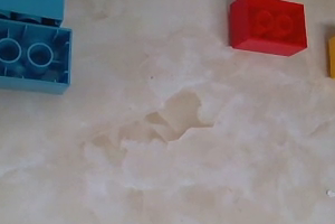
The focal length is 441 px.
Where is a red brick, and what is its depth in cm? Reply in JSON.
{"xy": [268, 24], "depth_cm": 28.8}
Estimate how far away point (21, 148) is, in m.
0.236
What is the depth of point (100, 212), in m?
0.246
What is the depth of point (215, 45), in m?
0.295
